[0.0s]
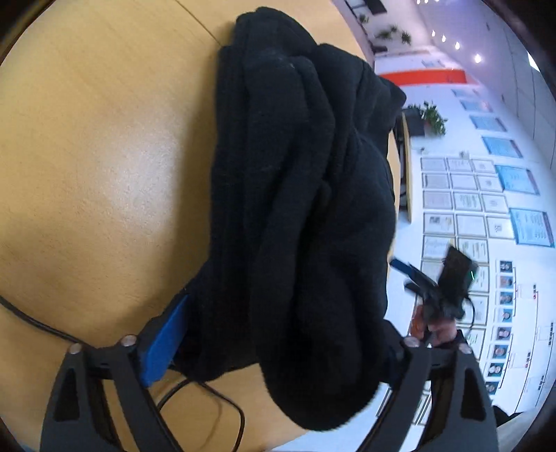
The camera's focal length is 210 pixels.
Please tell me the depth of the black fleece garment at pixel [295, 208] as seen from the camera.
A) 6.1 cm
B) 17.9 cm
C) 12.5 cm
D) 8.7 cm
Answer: D
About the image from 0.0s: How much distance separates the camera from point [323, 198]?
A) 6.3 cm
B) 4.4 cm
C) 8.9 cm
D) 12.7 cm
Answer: C
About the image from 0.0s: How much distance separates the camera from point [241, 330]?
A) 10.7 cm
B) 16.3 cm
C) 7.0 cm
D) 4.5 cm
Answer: A
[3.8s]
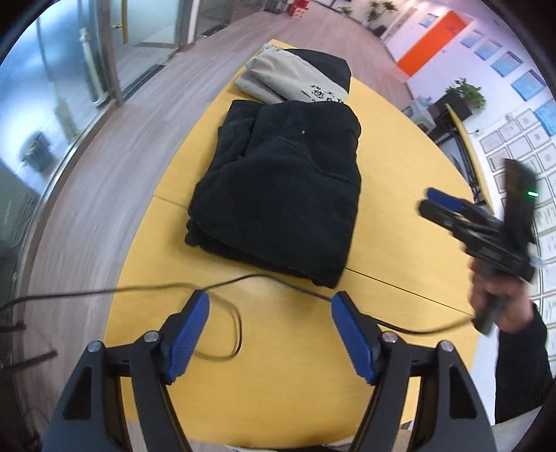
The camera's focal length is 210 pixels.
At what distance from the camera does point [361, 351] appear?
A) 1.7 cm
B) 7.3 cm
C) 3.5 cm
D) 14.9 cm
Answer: B
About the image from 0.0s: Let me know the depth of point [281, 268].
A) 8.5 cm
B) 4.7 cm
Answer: A
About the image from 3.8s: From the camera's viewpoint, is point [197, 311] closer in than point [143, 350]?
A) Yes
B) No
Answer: B
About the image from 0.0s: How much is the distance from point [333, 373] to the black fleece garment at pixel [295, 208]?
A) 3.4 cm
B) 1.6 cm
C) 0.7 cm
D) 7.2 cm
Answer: D
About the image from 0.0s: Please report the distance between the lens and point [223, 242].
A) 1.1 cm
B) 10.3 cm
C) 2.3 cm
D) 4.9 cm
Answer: B
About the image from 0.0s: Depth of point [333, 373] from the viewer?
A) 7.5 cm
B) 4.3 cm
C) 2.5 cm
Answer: A
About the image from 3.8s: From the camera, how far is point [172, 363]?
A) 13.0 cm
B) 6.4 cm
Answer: B
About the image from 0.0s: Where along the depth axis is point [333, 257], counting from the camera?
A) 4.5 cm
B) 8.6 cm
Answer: B
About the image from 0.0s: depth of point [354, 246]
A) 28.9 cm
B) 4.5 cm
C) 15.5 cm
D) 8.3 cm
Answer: D
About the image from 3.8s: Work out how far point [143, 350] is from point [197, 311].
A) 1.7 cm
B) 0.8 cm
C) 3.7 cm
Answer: C
